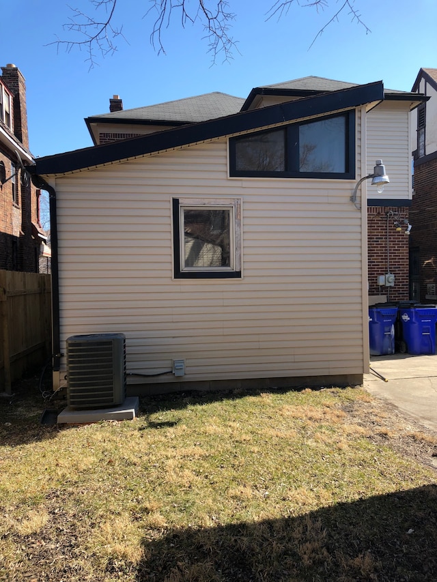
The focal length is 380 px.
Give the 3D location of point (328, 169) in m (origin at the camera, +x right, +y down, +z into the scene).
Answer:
(1.76, -1.94, 6.06)

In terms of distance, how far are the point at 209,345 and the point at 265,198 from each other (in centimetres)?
240

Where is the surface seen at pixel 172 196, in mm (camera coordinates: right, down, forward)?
(-674, -1388, 5566)

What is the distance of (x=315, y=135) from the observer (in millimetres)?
5996

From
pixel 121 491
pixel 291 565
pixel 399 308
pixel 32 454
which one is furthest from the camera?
pixel 399 308

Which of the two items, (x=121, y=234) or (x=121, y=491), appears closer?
(x=121, y=491)

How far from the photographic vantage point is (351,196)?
604 centimetres

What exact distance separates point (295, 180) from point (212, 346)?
9.43 feet

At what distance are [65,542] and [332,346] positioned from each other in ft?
15.3

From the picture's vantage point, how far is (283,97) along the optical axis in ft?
28.4

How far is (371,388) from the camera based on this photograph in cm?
606

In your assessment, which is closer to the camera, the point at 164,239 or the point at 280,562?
the point at 280,562

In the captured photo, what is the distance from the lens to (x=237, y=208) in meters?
5.73

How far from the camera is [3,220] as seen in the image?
12031 mm

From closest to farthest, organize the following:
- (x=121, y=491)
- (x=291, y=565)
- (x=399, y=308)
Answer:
1. (x=291, y=565)
2. (x=121, y=491)
3. (x=399, y=308)

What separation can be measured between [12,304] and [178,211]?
127 inches

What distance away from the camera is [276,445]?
3.84 metres

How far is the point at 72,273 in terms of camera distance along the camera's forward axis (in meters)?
5.38

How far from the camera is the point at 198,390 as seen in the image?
5805 millimetres

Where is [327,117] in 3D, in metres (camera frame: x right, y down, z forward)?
(1.72, -2.74, 6.01)

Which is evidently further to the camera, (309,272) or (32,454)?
(309,272)

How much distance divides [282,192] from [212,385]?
3162 mm

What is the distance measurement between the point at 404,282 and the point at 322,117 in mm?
5826
